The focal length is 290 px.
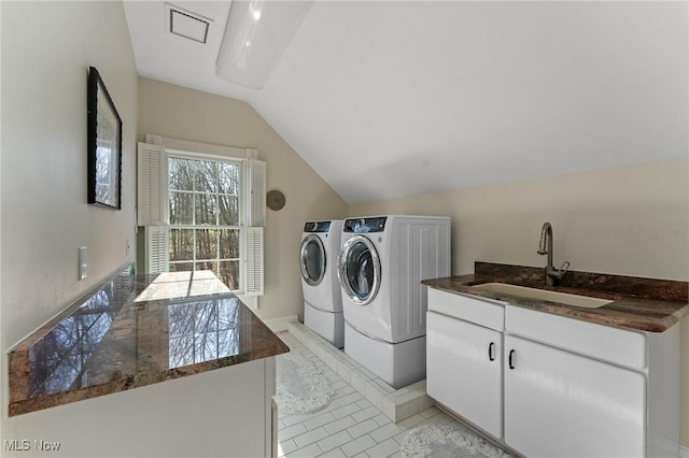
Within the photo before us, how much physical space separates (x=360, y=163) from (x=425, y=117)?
1035 mm

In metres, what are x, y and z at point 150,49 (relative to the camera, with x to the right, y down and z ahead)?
(-1.58, -1.45, 2.38)

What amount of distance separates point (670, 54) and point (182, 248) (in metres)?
3.66

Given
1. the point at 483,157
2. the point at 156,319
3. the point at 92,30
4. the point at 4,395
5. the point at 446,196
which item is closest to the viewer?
the point at 4,395

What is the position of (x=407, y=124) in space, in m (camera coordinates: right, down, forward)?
(0.49, -0.81, 2.27)

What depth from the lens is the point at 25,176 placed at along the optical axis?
0.70 m

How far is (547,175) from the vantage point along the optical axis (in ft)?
6.66

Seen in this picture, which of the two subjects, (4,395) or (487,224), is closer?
(4,395)

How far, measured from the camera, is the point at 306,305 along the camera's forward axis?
10.9 ft

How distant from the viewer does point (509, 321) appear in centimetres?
152

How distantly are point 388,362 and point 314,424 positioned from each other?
2.10 feet

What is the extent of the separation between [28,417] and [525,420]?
1.85m

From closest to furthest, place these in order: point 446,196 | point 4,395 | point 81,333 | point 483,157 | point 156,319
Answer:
point 4,395 → point 81,333 → point 156,319 → point 483,157 → point 446,196

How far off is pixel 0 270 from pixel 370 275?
2.08 meters

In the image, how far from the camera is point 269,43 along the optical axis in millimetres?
1822

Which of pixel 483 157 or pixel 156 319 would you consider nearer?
pixel 156 319

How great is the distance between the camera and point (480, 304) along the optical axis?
1.65 meters

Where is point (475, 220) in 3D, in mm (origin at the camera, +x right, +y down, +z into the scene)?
(1112, -69, 2494)

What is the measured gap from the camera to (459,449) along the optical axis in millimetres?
1630

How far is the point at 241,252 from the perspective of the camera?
327 centimetres

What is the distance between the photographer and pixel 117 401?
2.25ft

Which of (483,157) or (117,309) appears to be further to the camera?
(483,157)

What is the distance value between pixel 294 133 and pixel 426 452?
3.01 metres
